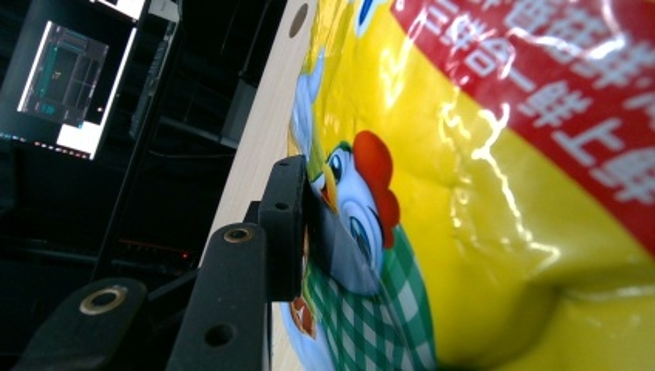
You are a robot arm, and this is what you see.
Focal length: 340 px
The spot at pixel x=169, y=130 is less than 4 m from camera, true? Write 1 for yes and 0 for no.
1
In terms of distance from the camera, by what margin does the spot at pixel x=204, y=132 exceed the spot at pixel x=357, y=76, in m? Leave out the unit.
1.60
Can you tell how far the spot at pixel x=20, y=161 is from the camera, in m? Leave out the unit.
1.80
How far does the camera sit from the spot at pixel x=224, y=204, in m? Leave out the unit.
0.51
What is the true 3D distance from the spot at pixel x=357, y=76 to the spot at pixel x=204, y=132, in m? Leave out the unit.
1.73
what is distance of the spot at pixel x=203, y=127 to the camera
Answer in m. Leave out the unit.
1.71
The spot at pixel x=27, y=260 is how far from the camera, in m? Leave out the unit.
1.80
